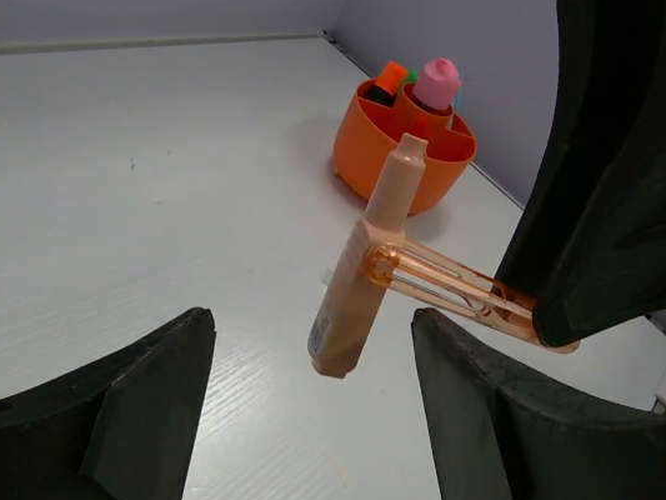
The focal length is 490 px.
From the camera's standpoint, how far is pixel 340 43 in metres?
0.90

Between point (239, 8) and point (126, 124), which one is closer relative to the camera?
point (126, 124)

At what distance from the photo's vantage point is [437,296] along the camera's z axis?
0.468 feet

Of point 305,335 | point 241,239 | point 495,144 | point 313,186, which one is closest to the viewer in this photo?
point 305,335

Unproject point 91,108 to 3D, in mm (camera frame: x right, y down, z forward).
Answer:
(-246, -144, 497)

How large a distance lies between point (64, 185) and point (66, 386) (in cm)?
38.9

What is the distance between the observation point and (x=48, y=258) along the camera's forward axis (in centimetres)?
36.5

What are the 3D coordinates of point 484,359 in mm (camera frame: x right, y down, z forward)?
(31, 22, 99)

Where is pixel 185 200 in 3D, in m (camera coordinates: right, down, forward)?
(-0.139, -0.046, 0.460)

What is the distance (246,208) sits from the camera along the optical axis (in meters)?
0.48

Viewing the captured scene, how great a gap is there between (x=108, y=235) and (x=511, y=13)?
61.6cm

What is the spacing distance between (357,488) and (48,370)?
8.75 inches

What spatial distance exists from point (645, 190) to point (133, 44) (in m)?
0.63

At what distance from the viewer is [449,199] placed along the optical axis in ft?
2.10

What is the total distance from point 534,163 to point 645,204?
2.099 feet

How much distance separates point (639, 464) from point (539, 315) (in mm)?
107

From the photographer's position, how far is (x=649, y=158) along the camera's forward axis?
0.444 ft

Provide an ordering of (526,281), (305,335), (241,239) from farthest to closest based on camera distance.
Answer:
(241,239) → (305,335) → (526,281)

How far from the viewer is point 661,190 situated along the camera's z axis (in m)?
0.14

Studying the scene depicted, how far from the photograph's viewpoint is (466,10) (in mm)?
733

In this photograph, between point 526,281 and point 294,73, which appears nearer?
point 526,281

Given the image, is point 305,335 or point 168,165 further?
point 168,165

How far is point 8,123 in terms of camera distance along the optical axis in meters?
0.44
